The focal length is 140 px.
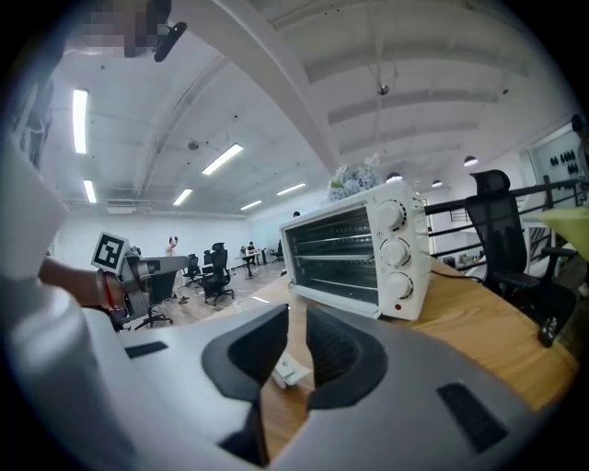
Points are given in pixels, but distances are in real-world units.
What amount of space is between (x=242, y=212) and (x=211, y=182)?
244.7 cm

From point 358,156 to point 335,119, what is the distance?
189.0 cm

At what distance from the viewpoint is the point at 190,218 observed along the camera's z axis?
4.90 m

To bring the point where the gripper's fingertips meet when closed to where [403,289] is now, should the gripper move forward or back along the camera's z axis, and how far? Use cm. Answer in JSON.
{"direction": "forward", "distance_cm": 8.7}

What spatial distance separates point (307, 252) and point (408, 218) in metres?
0.35

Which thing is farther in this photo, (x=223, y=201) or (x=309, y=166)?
(x=223, y=201)

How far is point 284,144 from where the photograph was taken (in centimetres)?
356.8

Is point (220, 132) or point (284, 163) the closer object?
point (220, 132)

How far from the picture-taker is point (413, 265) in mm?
183

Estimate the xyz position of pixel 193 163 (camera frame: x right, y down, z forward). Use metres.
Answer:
(-2.876, -2.136, 3.056)

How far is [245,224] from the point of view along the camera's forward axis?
661.1cm

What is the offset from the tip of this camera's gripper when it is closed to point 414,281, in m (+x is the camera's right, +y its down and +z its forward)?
(0.203, 0.017, 0.077)

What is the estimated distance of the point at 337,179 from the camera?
32.4cm

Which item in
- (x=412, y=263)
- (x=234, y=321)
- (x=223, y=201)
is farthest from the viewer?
(x=223, y=201)

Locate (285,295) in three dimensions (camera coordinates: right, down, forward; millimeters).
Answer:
(-42, 217, 511)

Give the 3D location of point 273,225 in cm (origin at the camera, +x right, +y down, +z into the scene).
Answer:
(-105.6, -63.2, 631.1)

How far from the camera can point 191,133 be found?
2149 millimetres

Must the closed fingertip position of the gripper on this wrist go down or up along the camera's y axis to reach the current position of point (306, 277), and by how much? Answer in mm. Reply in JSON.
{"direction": "down", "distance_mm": 93}

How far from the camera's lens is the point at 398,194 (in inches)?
7.39

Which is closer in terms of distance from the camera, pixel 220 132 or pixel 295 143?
pixel 220 132

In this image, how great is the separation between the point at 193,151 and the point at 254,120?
1.71 metres

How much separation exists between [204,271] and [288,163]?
14.168ft

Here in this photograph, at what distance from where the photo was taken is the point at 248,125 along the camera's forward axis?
256.2 cm

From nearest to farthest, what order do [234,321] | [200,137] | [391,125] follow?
1. [234,321]
2. [200,137]
3. [391,125]

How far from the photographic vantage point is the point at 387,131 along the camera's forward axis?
3091 mm

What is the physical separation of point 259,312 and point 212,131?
3816mm

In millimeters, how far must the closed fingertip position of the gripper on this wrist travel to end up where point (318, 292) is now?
327
